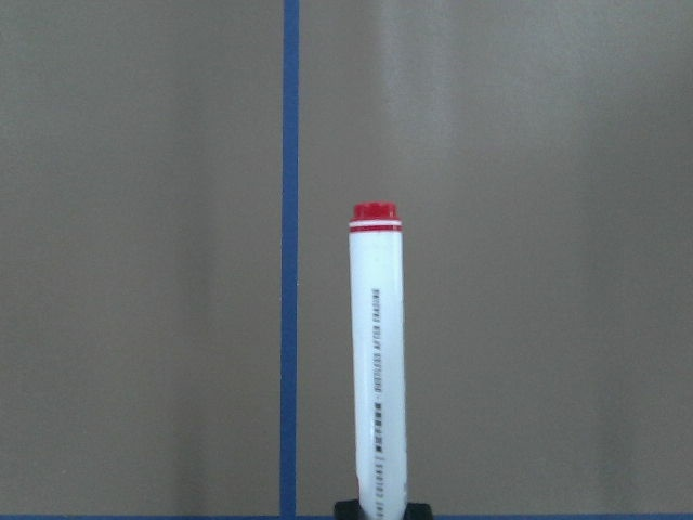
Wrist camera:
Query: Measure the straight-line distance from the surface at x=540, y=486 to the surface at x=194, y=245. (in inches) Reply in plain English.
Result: From the surface at x=540, y=486 to the surface at x=194, y=245 it is 10.7 inches.
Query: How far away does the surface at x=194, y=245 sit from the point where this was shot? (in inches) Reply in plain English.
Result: The photo places the surface at x=194, y=245 at a depth of 13.2 inches.
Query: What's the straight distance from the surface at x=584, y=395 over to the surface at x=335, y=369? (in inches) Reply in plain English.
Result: The distance of the surface at x=584, y=395 from the surface at x=335, y=369 is about 6.4 inches.
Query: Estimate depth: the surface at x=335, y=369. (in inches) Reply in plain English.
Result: The surface at x=335, y=369 sits 13.2 inches from the camera.
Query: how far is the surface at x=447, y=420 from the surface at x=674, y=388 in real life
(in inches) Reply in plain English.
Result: The distance separating the surface at x=674, y=388 and the surface at x=447, y=420 is roughly 5.9 inches.
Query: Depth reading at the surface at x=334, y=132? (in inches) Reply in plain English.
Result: Measured from the camera, the surface at x=334, y=132 is 13.7 inches away.
